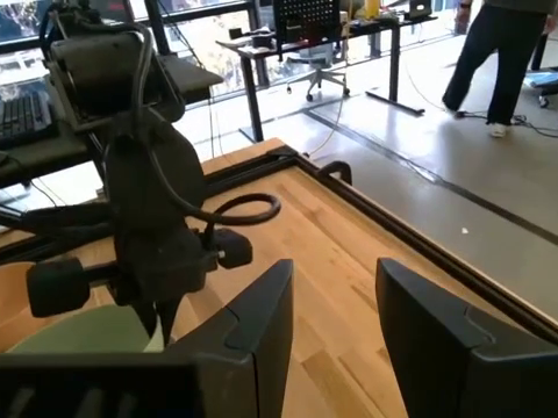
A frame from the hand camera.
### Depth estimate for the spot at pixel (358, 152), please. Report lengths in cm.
286.0 cm

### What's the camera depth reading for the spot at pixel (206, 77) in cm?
119.3 cm

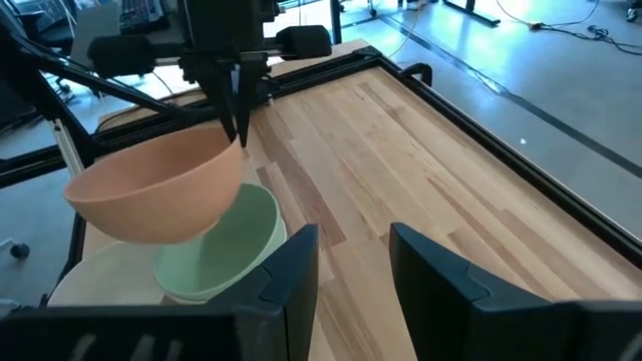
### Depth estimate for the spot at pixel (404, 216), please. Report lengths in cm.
52.7 cm

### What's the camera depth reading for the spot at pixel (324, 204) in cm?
56.1 cm

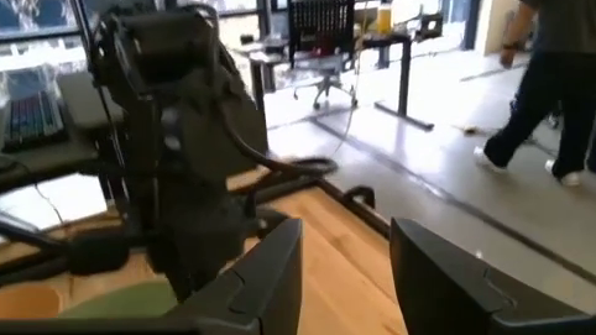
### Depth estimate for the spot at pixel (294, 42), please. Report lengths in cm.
250.6 cm

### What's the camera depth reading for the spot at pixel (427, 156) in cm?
301.1 cm

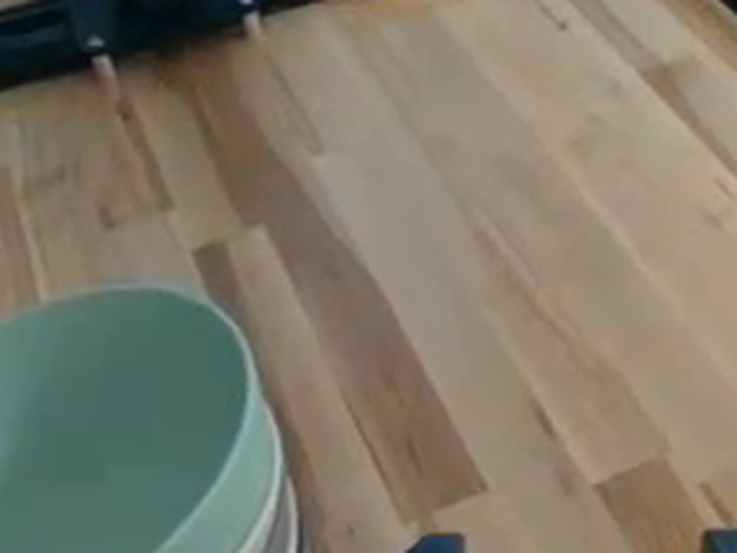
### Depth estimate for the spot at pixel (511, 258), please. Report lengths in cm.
60.4 cm

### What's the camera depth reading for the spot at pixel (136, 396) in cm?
41.2 cm

